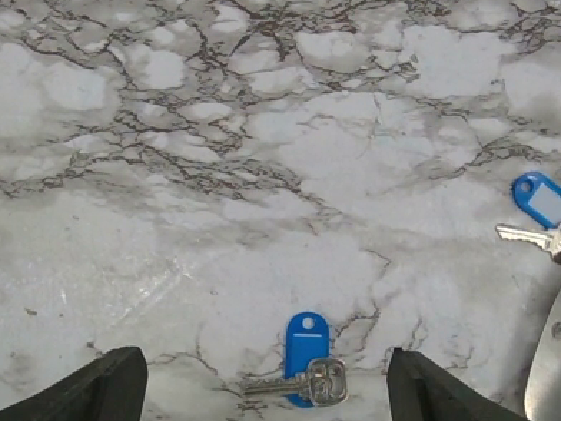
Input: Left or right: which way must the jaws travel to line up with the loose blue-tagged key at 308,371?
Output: right
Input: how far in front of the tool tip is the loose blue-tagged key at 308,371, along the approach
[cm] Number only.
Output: 7.2
